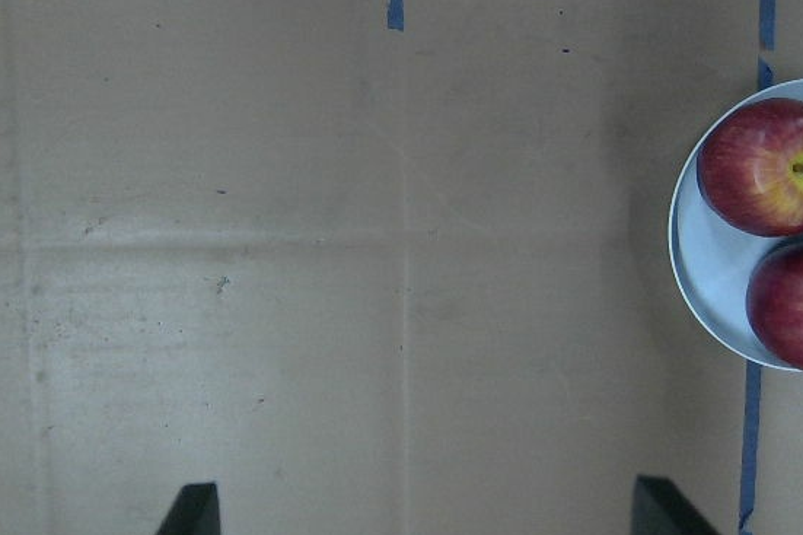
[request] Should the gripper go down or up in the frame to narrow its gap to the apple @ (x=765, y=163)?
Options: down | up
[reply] up
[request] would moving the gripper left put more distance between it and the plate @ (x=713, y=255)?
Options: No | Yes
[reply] Yes
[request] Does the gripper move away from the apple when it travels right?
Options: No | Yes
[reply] No
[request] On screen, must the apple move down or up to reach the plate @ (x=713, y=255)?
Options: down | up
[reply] down
